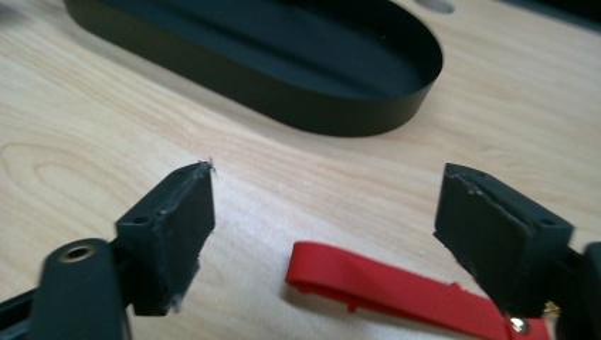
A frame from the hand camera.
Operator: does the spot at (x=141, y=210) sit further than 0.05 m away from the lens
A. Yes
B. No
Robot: A
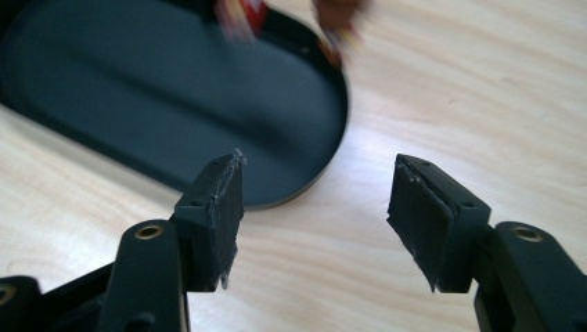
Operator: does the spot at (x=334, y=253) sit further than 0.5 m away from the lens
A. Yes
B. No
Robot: B
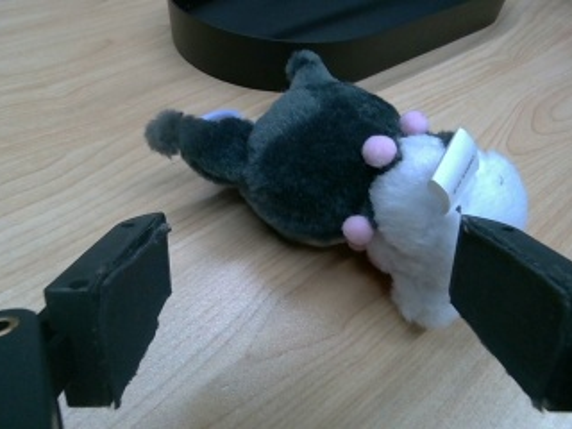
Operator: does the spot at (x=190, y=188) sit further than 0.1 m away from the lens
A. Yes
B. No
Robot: A
